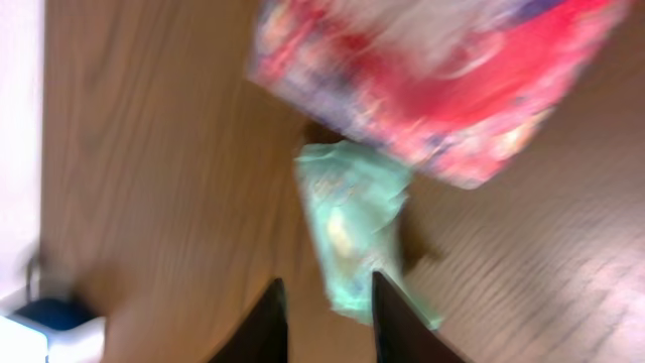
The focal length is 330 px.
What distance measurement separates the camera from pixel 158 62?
0.849 ft

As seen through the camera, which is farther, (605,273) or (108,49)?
(108,49)

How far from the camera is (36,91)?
13.51 inches

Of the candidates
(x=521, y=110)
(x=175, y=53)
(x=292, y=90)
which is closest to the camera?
(x=521, y=110)

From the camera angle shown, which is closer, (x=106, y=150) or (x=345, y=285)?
(x=345, y=285)

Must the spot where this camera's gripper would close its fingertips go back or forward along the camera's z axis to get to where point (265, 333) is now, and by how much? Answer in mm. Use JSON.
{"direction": "back", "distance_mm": 33}

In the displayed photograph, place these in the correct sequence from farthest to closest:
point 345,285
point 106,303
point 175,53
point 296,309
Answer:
point 106,303
point 296,309
point 175,53
point 345,285

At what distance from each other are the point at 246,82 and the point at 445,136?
15.0 cm

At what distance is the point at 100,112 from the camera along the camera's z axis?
31.3cm

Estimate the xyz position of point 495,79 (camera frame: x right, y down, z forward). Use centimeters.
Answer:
(6.2, -3.6, 11.5)

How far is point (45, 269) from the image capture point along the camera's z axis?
19.63 inches

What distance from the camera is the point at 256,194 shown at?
257 millimetres

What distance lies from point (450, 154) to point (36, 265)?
63.1 cm

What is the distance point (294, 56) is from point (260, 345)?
0.409 feet

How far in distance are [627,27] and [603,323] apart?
148 mm

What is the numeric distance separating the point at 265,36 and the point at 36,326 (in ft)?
1.80

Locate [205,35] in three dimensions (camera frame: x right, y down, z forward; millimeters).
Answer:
(-81, -103, 231)

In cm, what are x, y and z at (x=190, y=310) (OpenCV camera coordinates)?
(-14.0, 14.1, 35.4)

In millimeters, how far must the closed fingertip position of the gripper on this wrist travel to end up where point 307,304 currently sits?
190

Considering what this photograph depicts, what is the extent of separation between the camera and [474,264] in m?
0.20

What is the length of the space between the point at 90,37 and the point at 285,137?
21.1 centimetres

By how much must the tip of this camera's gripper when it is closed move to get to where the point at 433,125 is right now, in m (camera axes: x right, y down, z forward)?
(0.046, -0.057, 0.036)

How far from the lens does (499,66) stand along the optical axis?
4.43 inches

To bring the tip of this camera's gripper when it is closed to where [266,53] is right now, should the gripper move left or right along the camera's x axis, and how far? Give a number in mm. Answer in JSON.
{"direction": "left", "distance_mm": 25}

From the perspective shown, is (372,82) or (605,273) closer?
(372,82)

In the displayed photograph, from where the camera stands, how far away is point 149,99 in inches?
10.91

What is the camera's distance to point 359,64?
5.37 inches
